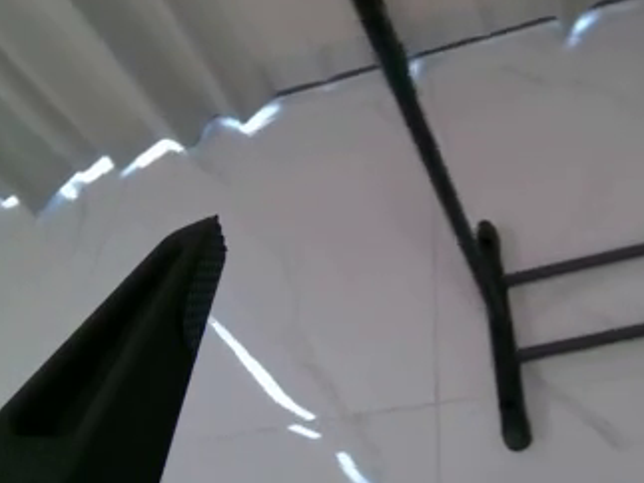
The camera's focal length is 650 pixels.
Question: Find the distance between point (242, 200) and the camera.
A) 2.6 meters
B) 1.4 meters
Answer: B) 1.4 meters

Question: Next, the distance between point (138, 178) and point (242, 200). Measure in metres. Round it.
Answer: 0.3 meters

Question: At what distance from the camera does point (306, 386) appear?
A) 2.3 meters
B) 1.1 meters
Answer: B) 1.1 meters

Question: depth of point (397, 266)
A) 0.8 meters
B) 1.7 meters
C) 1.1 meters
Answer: C) 1.1 meters

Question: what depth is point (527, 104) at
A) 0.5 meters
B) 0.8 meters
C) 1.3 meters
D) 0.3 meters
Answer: C) 1.3 meters

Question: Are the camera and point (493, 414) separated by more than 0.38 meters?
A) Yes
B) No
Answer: A) Yes

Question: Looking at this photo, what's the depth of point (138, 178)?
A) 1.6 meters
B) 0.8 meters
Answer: A) 1.6 meters

